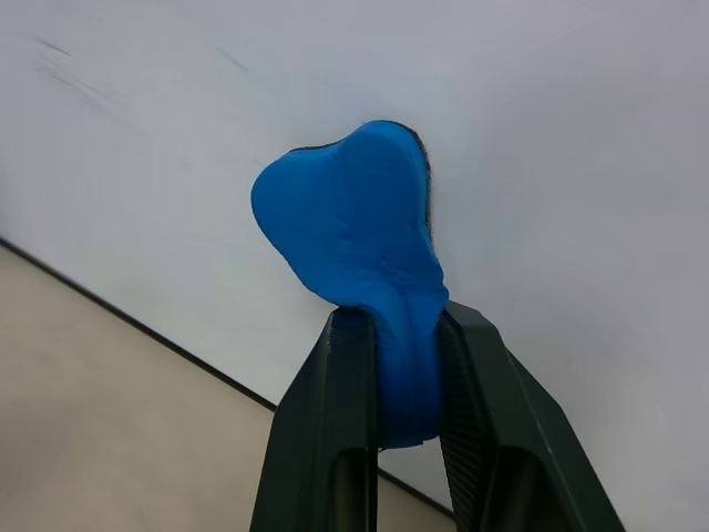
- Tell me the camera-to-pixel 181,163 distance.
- Depth: 119 mm.
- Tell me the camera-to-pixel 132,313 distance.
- Depth: 166 mm.
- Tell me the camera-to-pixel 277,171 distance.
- Depth: 88 mm.
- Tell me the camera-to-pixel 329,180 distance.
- Depth: 87 mm.
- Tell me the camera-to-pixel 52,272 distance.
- Depth: 165 mm.
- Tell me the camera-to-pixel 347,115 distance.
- Depth: 97 mm.
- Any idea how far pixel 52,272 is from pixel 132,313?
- About 34 mm, straight-line.
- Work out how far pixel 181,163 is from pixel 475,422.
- Roughly 99 mm in a straight line.
